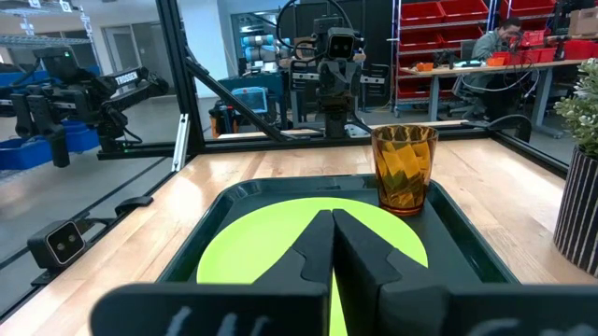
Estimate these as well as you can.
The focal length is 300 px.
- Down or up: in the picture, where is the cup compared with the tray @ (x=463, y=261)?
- up
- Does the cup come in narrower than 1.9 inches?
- no
